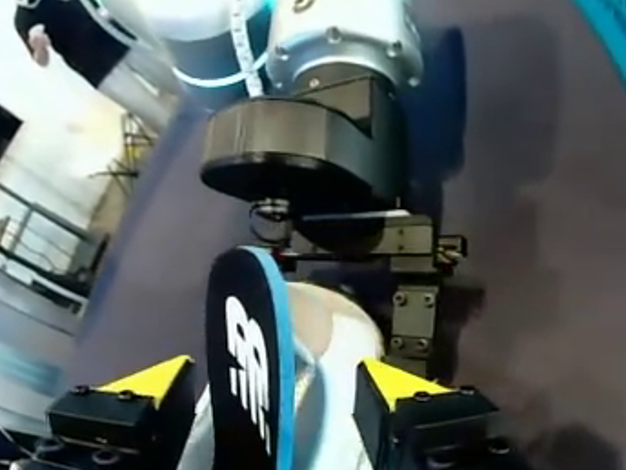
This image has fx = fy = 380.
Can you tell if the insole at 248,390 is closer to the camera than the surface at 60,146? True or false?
True
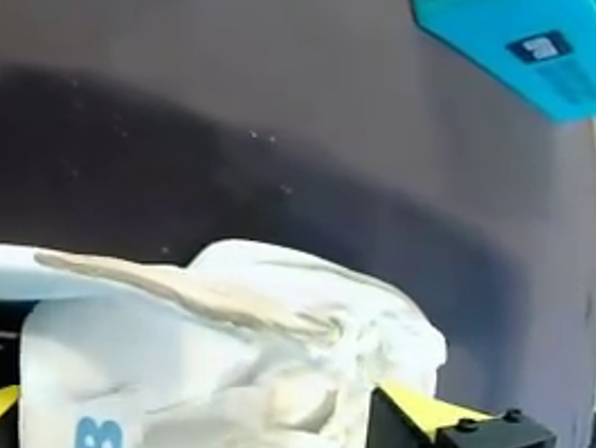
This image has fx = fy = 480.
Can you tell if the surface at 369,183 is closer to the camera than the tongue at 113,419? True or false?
False
